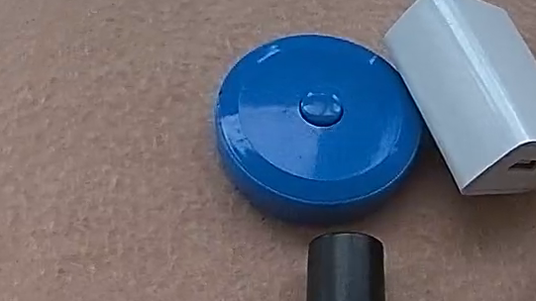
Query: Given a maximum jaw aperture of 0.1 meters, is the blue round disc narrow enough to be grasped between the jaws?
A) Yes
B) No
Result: A
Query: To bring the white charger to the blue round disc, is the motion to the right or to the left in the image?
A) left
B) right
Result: A
